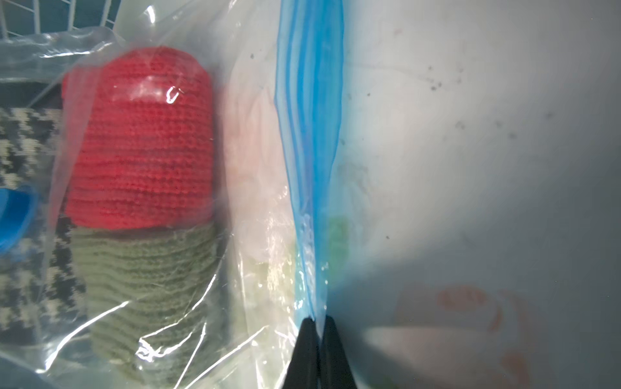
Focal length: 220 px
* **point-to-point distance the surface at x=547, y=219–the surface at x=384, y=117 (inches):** 2.0
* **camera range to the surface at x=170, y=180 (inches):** 4.1
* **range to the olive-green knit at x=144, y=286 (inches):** 4.2
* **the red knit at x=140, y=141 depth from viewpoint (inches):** 4.1
